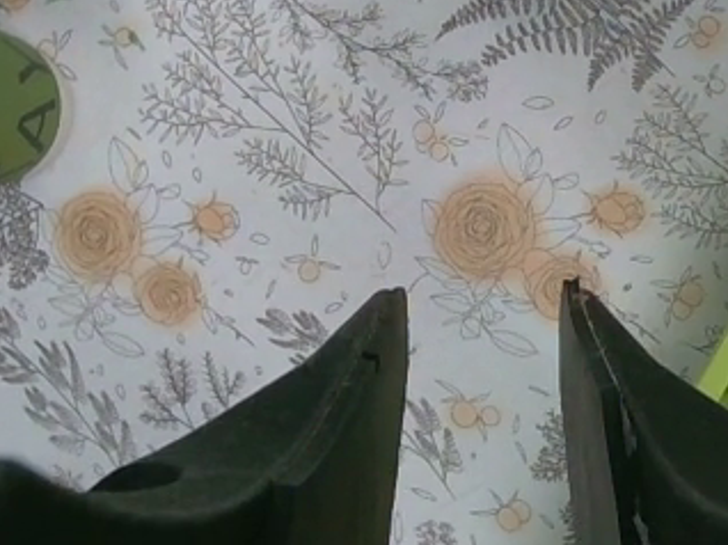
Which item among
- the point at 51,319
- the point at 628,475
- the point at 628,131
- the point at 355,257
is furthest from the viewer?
the point at 51,319

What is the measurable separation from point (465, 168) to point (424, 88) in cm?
3.8

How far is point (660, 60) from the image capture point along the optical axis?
35.0 cm

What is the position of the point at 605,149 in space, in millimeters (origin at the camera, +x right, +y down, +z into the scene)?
(99, -50, 359)

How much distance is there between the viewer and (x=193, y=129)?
402 millimetres

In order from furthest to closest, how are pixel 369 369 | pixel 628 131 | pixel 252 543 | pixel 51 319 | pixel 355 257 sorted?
pixel 51 319 → pixel 355 257 → pixel 628 131 → pixel 369 369 → pixel 252 543

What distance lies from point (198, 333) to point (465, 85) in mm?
158

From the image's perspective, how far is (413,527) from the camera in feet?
1.290

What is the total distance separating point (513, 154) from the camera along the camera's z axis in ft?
1.209

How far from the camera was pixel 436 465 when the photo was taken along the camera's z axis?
388 millimetres

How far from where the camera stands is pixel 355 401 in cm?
9.9

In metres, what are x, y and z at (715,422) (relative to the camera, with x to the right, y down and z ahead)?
(0.035, 0.015, 0.088)

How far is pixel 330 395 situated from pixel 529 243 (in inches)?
11.03

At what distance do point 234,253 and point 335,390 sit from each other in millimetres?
305

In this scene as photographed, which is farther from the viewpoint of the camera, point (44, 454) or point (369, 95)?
point (44, 454)

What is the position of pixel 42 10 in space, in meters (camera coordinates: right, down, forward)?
(-0.143, -0.117, 0.414)

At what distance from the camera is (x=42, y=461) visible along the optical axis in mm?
433

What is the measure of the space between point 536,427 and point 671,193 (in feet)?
0.368

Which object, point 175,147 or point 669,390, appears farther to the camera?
point 175,147

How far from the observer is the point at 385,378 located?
0.122 m

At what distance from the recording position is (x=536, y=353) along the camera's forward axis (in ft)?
1.225

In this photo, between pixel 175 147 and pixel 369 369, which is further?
pixel 175 147

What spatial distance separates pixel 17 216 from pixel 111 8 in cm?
10.2
